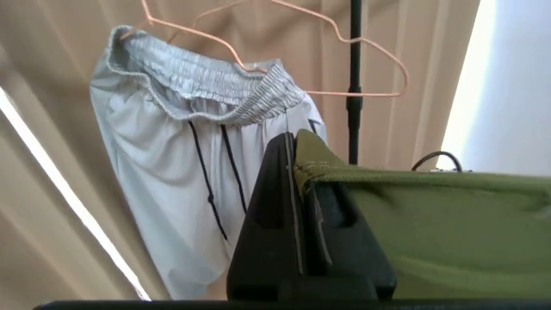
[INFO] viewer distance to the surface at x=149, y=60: 36 cm.
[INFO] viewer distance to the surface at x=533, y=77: 91 cm.
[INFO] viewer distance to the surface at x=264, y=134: 33 cm.
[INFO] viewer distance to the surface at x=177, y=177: 48 cm.
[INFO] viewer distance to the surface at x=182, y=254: 61 cm.
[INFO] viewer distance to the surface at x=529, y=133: 98 cm.
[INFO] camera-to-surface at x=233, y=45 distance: 55 cm.
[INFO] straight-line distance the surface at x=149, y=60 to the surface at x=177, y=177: 20 cm.
